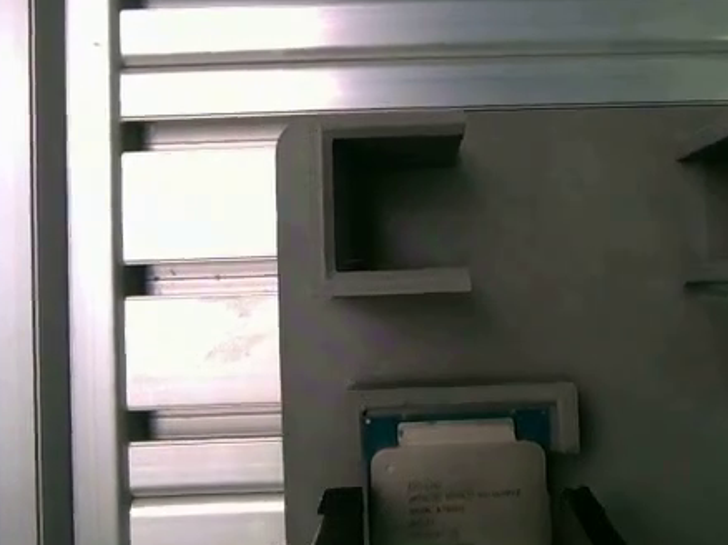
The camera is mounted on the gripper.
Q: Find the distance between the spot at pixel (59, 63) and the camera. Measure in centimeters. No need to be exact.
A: 19 cm
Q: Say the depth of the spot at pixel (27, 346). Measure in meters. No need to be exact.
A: 0.19 m
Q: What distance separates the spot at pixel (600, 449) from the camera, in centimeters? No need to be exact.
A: 17 cm
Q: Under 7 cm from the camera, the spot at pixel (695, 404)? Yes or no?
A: No
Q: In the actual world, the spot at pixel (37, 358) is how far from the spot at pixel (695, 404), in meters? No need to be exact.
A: 0.18 m
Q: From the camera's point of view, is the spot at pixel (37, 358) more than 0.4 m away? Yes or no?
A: No
